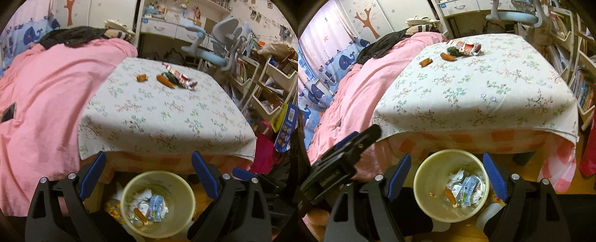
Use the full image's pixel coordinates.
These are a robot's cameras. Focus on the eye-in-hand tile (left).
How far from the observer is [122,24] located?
2.755 ft

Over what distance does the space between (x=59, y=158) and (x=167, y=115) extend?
0.23m

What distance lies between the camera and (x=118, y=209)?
36.1cm

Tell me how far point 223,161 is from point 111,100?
0.45m

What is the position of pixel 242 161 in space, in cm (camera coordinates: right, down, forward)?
(33.6, 14.6, 28.6)

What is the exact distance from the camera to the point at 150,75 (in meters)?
0.41

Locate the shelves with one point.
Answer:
[269,83]

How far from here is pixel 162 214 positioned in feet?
1.24

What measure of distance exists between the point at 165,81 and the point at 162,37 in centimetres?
165.7

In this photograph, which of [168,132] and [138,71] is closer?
[168,132]

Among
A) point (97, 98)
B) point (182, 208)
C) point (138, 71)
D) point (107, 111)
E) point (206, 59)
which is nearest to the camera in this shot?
point (107, 111)

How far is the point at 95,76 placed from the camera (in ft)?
1.00

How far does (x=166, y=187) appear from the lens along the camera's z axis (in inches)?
15.32

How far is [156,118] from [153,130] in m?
0.03

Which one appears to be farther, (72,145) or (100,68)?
(100,68)

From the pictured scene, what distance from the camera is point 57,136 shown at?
0.502ft

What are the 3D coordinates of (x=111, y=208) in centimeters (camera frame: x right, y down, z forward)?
(-15.5, 37.0, 35.9)

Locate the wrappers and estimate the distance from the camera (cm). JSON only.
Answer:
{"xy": [178, 78], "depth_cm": 38.0}

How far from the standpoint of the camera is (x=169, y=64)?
587mm
